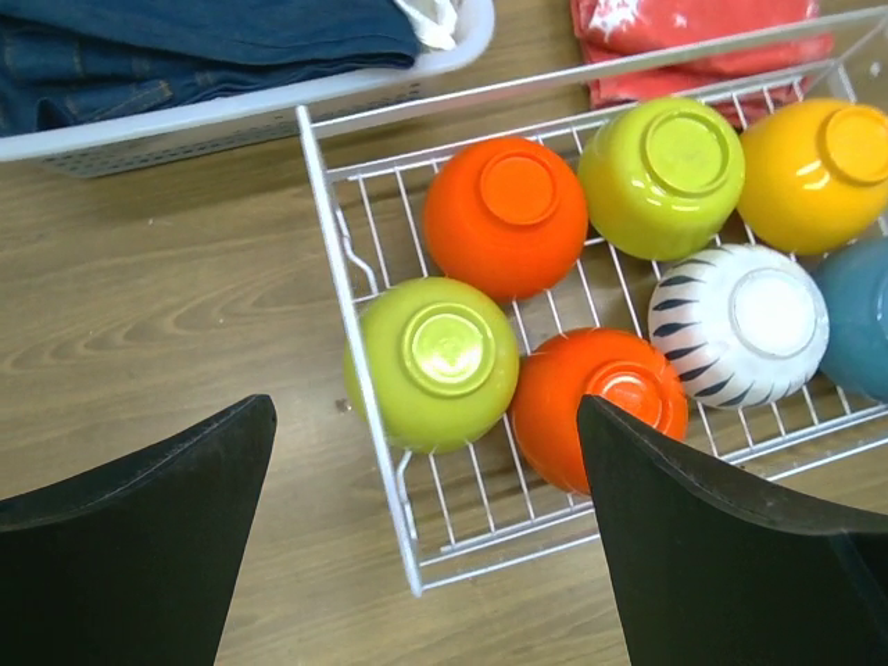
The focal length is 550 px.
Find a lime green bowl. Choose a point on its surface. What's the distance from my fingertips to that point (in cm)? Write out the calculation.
Where the fingertips would meet: pixel (424, 408), depth ≈ 14.9 cm
Lime green bowl: pixel (439, 340), depth ≈ 29.6 cm
Ahead = object depth - fingertip depth = 29.6 - 14.9 = 14.7 cm
Right of the fingertips ≈ 0.2 cm
Down from the fingertips ≈ -1.8 cm
Distance = √(ahead² + right² + down²) = √(14.7² + 0.2² + (-1.8)²) = 14.8 cm
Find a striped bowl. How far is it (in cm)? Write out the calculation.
Pixel: (738, 319)
Edge pixels: (694, 255), (788, 394)
Size in pixels = √((788 - 694)² + (394 - 255)²) = 168 px
True size ≈ 10.3 cm
Depth = focal length · true size / size in pixels = 550 · 10.3 / 168 = 33.7 cm
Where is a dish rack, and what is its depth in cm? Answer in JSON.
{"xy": [473, 512], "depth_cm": 38.6}
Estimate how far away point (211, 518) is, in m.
0.11
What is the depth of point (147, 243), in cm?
40.0
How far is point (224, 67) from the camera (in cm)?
31.8
